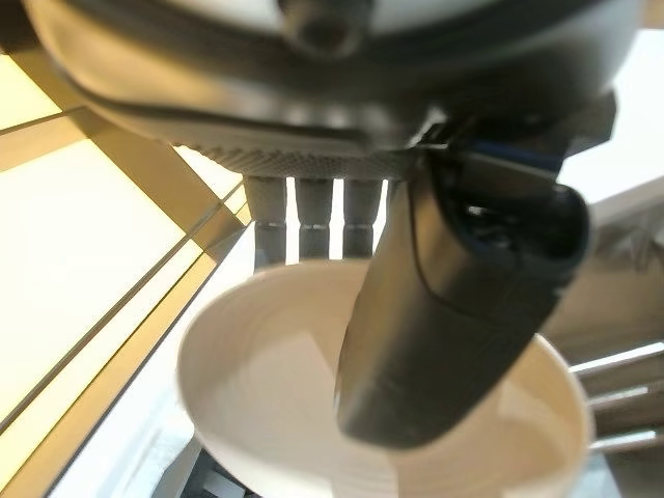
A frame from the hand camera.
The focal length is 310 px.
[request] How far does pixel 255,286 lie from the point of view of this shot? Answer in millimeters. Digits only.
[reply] 149
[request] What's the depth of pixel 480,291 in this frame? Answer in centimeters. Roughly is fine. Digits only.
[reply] 5
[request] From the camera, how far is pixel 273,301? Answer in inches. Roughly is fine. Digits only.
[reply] 6
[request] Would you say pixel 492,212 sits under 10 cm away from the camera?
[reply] yes
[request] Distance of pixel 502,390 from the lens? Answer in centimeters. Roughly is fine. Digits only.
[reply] 13
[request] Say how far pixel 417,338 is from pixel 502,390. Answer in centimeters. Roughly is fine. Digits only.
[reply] 9
